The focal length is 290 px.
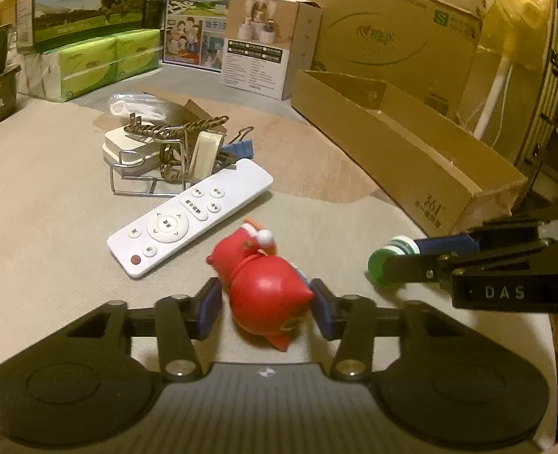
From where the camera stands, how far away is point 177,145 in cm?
23.9

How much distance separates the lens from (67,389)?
0.142 ft

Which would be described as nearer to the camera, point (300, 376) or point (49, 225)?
point (300, 376)

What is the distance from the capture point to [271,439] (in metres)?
0.04

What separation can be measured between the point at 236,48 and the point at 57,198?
39.2 centimetres

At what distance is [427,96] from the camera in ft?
1.58

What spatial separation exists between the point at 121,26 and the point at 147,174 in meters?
0.45

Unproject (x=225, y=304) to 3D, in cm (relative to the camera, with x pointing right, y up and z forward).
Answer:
(-3.2, -4.8, 17.2)

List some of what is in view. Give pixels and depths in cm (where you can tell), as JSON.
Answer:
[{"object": "wire rack", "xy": [184, 161]}, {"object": "white remote control", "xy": [190, 218], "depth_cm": 20.5}]

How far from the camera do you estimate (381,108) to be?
524mm

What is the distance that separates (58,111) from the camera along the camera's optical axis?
0.33 meters

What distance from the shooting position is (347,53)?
49.0cm

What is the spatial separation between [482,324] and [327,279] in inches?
5.79

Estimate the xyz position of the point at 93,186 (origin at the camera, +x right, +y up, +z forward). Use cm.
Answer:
(-17.2, 3.7, 22.9)

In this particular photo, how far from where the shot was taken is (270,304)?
0.13 metres

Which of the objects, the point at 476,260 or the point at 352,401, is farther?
the point at 476,260

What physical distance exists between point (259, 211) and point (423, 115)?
38.2cm

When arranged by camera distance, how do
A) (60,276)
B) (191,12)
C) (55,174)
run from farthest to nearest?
(191,12), (55,174), (60,276)
